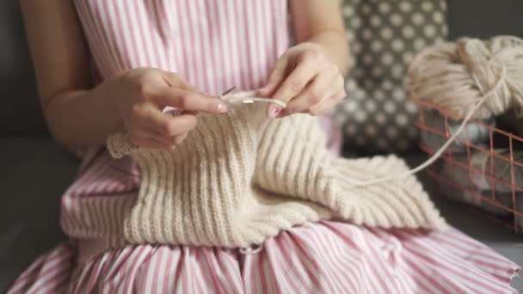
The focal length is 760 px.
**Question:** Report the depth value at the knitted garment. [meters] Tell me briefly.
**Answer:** Somewhere near 0.95 metres.

